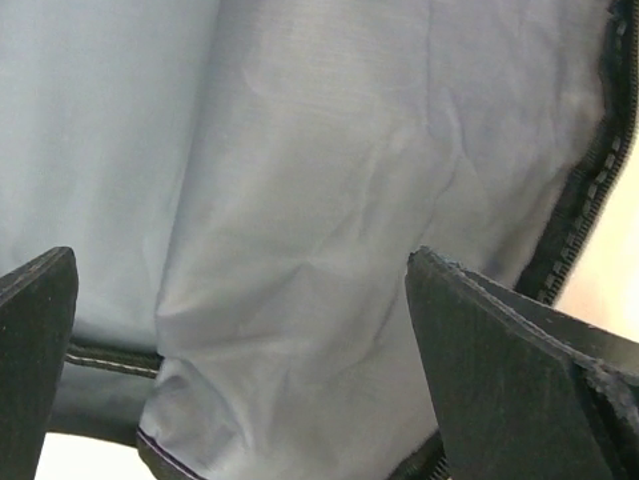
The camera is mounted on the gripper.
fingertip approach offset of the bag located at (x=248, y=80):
7.7 centimetres
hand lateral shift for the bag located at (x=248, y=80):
0.2 centimetres to the right
